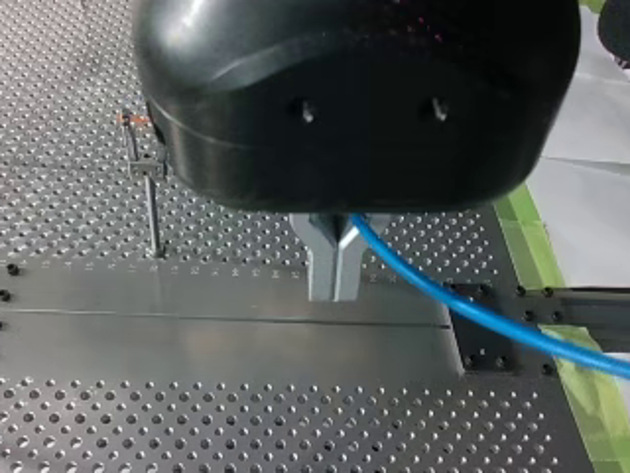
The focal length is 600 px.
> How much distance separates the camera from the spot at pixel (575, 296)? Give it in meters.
0.634 meters
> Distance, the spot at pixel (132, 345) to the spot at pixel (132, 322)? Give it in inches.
1.0 inches
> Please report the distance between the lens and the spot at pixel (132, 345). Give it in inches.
20.4 inches
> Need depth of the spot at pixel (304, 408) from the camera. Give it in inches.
19.8 inches
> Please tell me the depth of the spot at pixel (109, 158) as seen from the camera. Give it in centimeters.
66.8 centimeters
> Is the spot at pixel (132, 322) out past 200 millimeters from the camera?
yes
